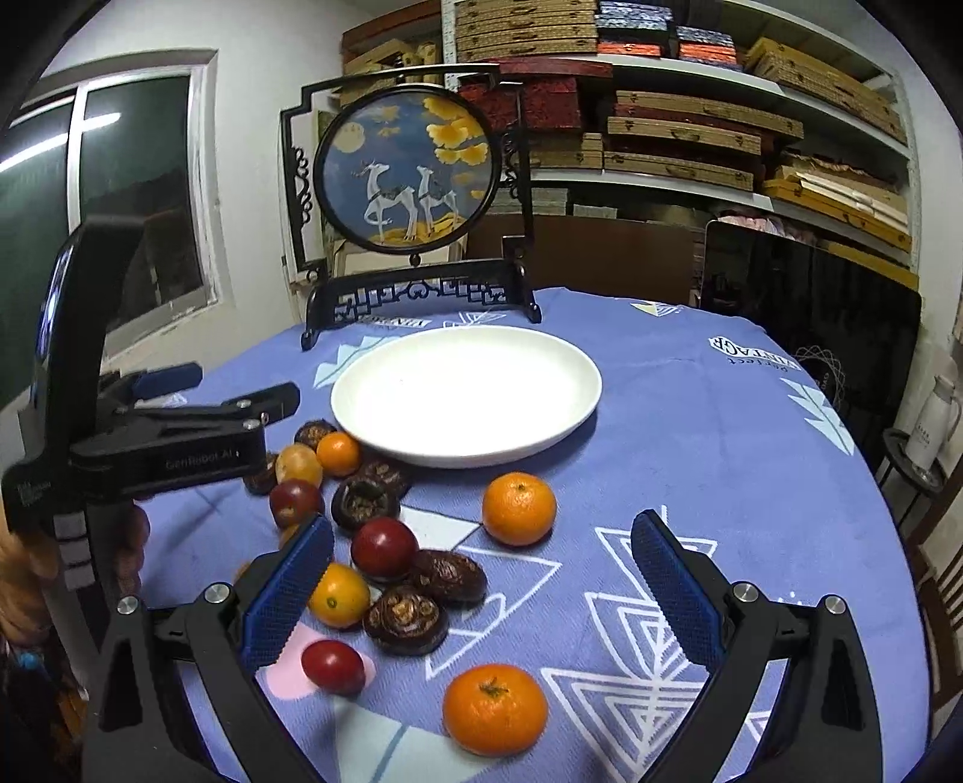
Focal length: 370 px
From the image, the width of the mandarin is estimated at 44 mm.
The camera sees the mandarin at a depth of 204 mm.
